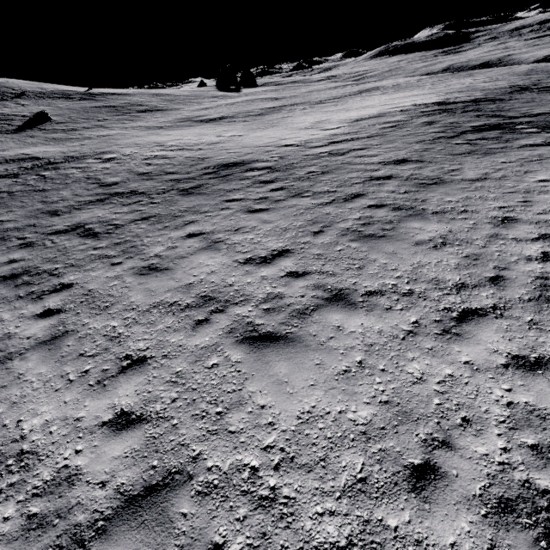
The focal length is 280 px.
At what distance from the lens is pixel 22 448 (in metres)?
3.89

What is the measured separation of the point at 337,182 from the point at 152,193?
27.1ft

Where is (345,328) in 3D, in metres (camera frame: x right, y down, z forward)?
(1.23, 0.94, 4.84)

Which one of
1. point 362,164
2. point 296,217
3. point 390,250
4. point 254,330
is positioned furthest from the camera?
point 362,164

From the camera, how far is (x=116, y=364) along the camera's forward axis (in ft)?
16.0

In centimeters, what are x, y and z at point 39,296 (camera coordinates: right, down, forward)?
(-604, 54, 707)

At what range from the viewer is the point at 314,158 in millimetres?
13961

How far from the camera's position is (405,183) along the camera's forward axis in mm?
9789

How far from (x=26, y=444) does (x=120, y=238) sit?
663 cm

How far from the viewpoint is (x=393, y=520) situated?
9.07 ft

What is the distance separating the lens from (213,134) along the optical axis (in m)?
23.7

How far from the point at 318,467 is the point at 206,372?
217 cm

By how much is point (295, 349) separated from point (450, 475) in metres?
2.45

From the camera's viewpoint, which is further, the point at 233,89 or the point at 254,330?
the point at 233,89

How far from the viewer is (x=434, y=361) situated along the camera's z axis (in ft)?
13.5

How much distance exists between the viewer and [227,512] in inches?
118

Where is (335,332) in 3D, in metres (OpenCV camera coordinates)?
(1.06, 1.00, 4.80)

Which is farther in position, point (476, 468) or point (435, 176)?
point (435, 176)

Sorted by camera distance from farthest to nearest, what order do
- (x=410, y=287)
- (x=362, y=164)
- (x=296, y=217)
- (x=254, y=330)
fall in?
(x=362, y=164) → (x=296, y=217) → (x=410, y=287) → (x=254, y=330)

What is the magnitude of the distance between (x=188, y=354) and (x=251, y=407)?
62.5 inches

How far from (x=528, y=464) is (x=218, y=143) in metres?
21.9

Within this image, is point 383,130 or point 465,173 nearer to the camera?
point 465,173

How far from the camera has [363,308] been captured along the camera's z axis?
5.16m
